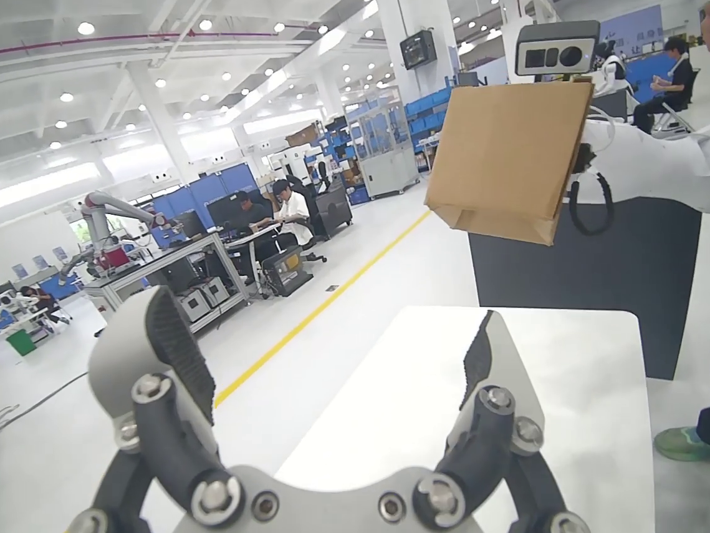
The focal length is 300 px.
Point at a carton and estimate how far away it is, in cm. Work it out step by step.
Position in the image: (508, 156)
Edge pixels: (441, 135), (573, 169)
Apparent span = √((573 - 441)² + (169 - 135)²) = 136 px
Real span ≈ 7.7 cm
Distance = focal length · real span / apparent span = 300 · 7.7 / 136 = 17.0 cm
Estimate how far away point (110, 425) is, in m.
2.27
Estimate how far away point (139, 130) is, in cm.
645.4
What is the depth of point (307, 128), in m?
6.40
